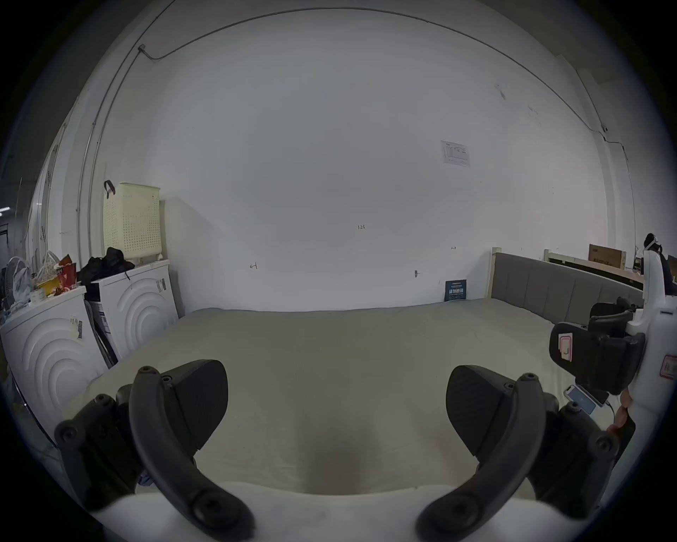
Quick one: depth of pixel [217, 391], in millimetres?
Depth: 74 millimetres.
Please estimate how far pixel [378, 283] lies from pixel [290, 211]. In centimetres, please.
Around 65.1 centimetres.
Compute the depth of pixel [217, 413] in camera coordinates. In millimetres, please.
About 67 millimetres from the camera.
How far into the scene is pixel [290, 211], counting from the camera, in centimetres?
Around 106.5 centimetres.
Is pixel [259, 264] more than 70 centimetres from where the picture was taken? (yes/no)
yes
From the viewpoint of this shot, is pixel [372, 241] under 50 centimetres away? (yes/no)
no
